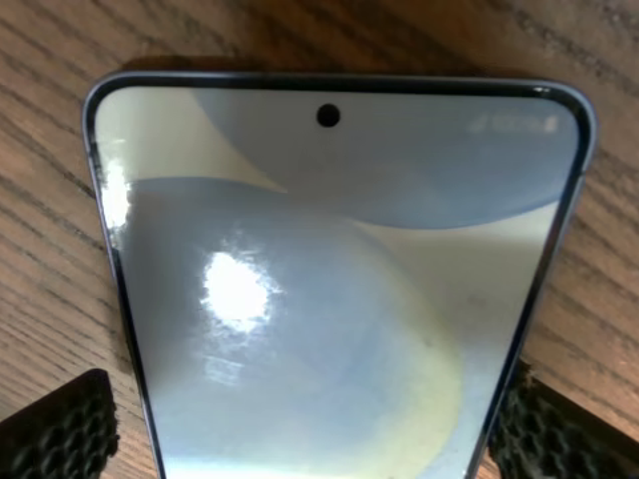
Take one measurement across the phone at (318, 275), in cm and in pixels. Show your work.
Physical span: about 8.1 cm
Edge pixels: (113, 275), (545, 275)
Apparent span = 545 - 113 = 432 px
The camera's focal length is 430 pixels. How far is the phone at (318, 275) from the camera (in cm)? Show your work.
Distance from the camera = focal length * physical span / apparent span = 430 * 8.1 / 432 = 8.1 cm
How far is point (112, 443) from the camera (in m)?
0.095
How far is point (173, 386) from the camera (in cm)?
9.6
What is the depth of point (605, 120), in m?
0.069
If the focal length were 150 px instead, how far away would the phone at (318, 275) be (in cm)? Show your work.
Distance from the camera = focal length * physical span / apparent span = 150 * 8.1 / 432 = 2.8 cm
